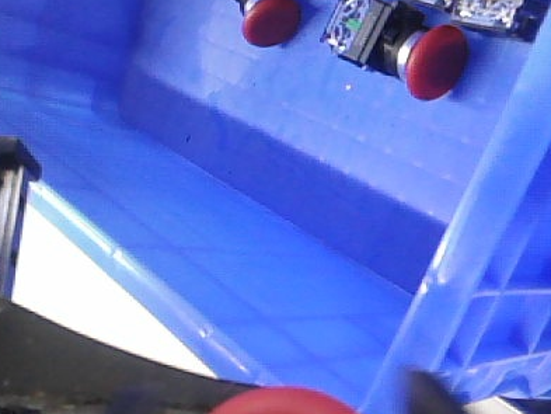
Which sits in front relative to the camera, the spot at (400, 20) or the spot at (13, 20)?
spot at (400, 20)

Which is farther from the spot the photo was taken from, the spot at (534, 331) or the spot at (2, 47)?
spot at (2, 47)

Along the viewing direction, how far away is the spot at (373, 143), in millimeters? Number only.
395

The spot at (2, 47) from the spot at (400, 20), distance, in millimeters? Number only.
288

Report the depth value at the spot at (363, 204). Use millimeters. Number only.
393

